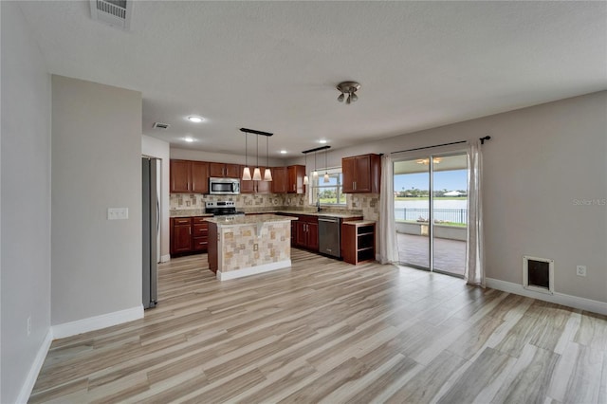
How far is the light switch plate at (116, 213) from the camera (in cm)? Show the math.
Opposite edges: (107, 214), (128, 213)
True size ≈ 22.8 cm
Size in pixels = sqrt((128 - 107)^2 + (214 - 213)^2) = 21 px
Focal length ≈ 250 px
Depth = focal length * true size / size in pixels = 250 * 22.8 / 21 = 271.4 cm
